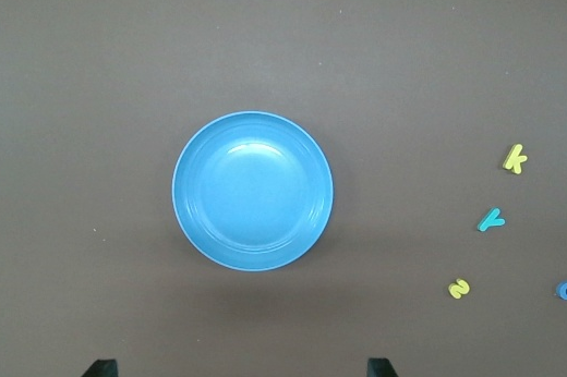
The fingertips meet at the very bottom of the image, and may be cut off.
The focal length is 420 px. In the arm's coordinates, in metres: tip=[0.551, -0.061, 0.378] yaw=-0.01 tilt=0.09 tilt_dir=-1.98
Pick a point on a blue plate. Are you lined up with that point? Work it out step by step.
Blue plate: pixel (251, 179)
Spot straight below the gripper: (273, 206)
Offset right in the image ≈ -0.028 m
Offset up in the image ≈ 0.034 m
Image right, in the arm's axes = (cos(yaw), sin(yaw)) = (cos(-0.01), sin(-0.01)) = (1.000, -0.010)
Image up, in the arm's axes = (-sin(yaw), cos(yaw)) = (0.010, 1.000)
Move = offset right × image right + offset up × image up = -0.028 × (1.000, -0.010) + 0.034 × (0.010, 1.000) = (-0.028, 0.034) m
Goal = tip + move = (0.551, -0.061) + (-0.028, 0.034) = (0.523, -0.027) m
Distance to move = √((-0.028)² + 0.034²) = 0.044 m
Lined up (within 0.02 m)? 0.044 ≥ 0.02, so no
